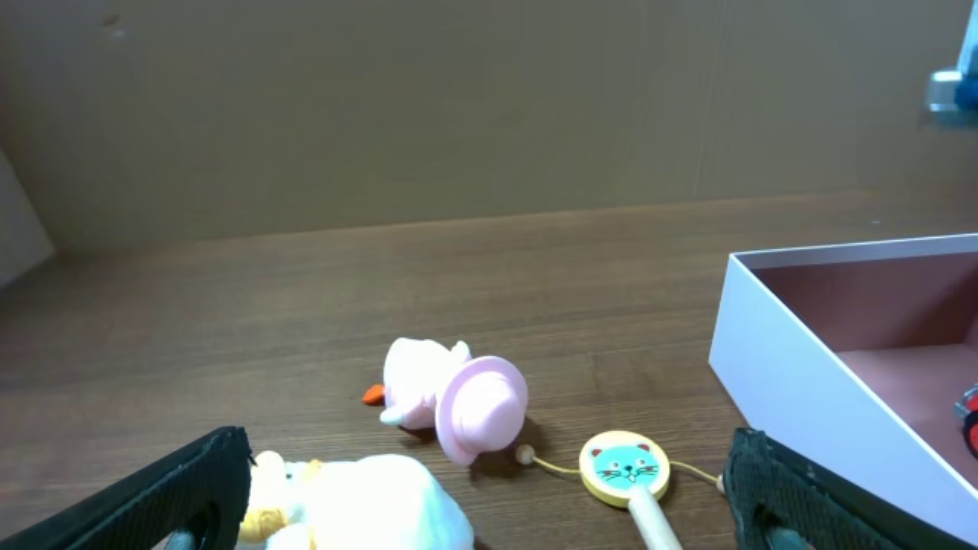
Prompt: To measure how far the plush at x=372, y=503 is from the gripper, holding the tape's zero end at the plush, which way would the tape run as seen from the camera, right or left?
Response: right

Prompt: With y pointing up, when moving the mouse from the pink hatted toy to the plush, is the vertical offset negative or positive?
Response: negative

